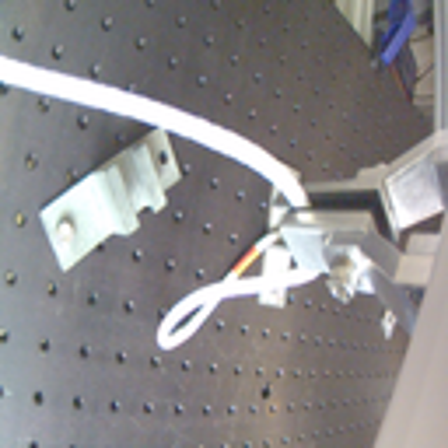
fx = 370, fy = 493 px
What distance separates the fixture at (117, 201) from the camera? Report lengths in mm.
That's 187 millimetres.

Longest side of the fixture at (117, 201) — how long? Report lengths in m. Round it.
I'd guess 0.09 metres.

